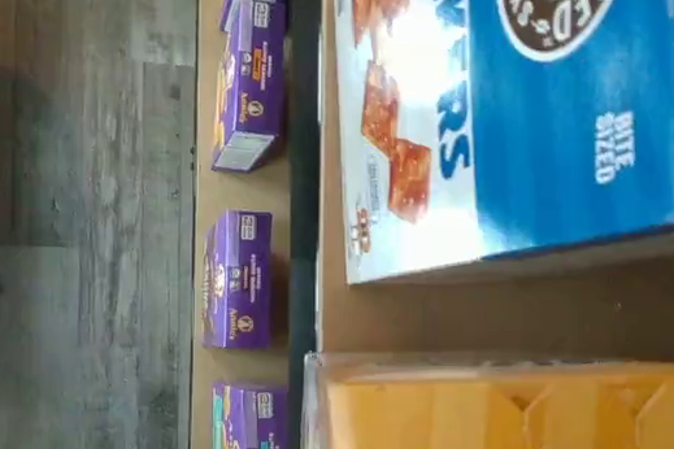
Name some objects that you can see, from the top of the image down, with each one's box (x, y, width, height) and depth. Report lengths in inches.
- purple box: [212, 1, 74, 170]; 31.6 in
- purple box: [203, 210, 70, 139]; 30.7 in

